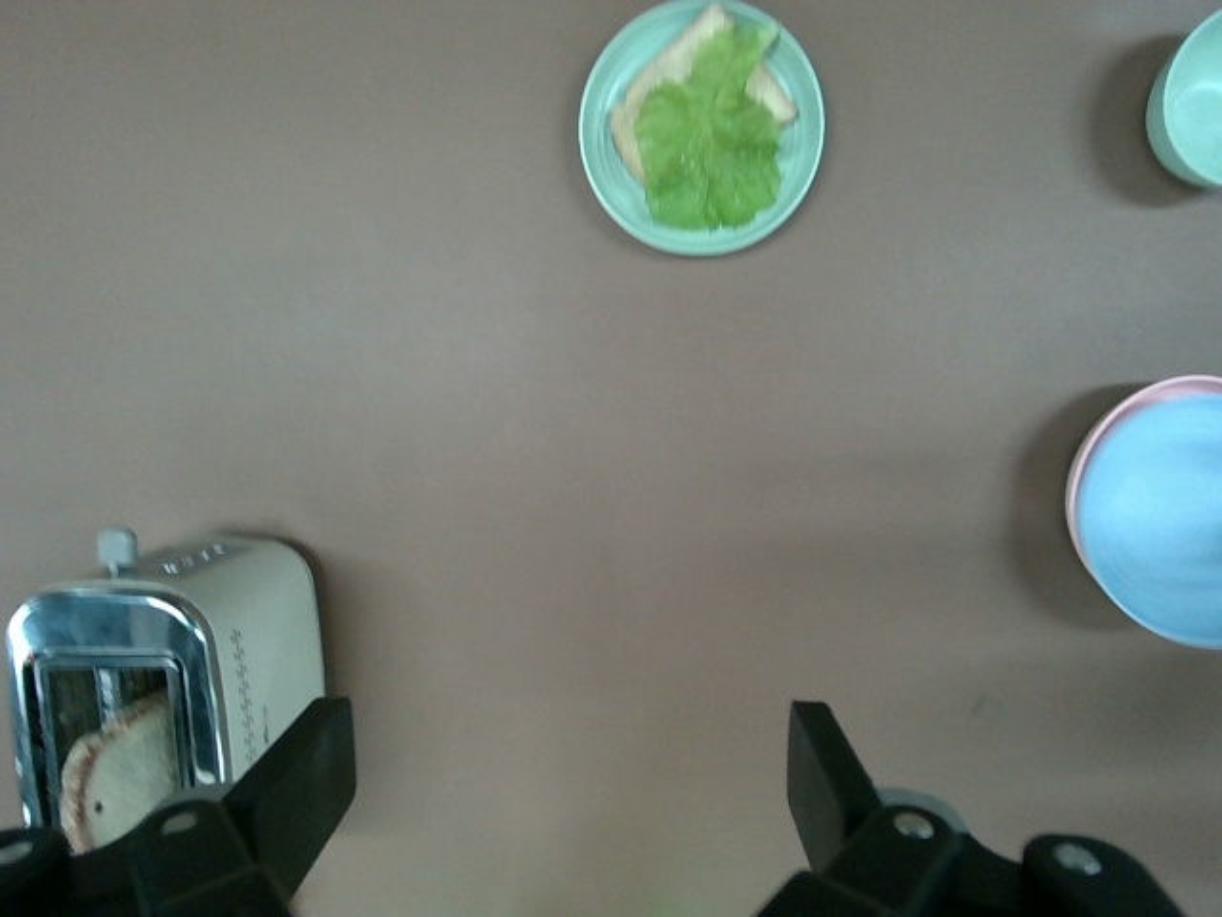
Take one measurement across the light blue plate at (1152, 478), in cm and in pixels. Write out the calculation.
Real size ≈ 18.3 cm
Edge pixels: (1149, 405), (1149, 629)
Size in pixels = 629 - 405 = 224 px
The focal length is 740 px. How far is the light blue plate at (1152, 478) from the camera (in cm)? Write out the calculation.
Distance from the camera = focal length · real size / size in pixels = 740 · 18.3 / 224 = 60.5 cm
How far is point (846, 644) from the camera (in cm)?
66.3
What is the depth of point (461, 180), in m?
0.63
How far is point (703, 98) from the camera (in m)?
0.59
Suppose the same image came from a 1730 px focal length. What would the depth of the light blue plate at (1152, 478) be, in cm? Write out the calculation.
Distance from the camera = focal length · real size / size in pixels = 1730 · 18.3 / 224 = 141.3 cm
